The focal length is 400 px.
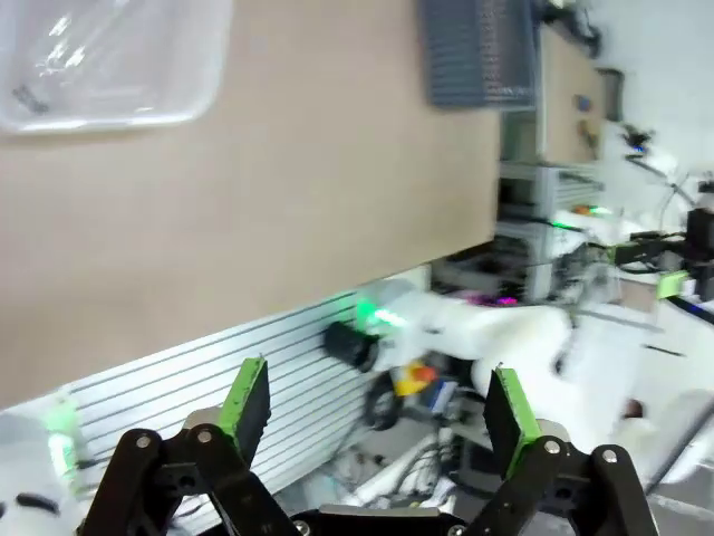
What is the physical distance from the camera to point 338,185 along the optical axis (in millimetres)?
579

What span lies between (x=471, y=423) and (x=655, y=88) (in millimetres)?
3268

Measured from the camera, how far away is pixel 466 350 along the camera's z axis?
769 millimetres

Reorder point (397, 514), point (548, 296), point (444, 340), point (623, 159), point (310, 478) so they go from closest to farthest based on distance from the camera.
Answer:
point (397, 514), point (444, 340), point (310, 478), point (548, 296), point (623, 159)

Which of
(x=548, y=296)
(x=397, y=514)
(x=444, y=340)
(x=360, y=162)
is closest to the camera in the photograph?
(x=397, y=514)

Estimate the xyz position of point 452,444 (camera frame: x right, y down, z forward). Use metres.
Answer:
(0.274, 0.494, 1.078)

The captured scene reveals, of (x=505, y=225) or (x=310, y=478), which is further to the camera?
(x=505, y=225)

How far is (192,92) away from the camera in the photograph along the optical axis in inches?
15.71

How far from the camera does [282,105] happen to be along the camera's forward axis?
0.48m

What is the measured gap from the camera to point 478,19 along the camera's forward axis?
1.728 ft

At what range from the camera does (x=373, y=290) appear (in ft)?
2.91

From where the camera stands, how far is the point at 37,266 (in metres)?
0.32

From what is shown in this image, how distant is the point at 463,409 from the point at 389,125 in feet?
2.59

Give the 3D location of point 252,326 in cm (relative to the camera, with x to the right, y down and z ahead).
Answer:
(-18.6, 9.4, 69.9)

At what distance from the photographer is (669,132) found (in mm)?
2509

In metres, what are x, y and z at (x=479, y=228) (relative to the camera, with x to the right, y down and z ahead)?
(0.277, -0.103, 0.891)

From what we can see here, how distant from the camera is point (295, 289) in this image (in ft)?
1.86

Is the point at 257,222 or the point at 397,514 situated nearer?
the point at 397,514

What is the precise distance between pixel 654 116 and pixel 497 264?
87.08 inches

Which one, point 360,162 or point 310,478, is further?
point 310,478

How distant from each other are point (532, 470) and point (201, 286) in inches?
17.60

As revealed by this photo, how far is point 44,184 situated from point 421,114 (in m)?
0.59

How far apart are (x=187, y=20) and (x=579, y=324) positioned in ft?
6.28
